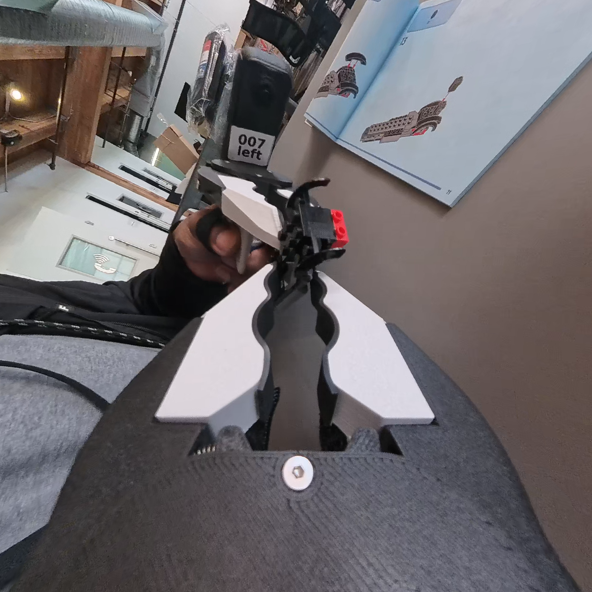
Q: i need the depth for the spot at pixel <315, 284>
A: 0.127 metres
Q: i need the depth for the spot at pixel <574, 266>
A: 0.090 metres
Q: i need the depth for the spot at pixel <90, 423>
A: 0.204 metres
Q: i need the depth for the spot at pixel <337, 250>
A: 0.106 metres
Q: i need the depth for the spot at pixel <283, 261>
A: 0.132 metres
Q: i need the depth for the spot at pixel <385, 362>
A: 0.080 metres
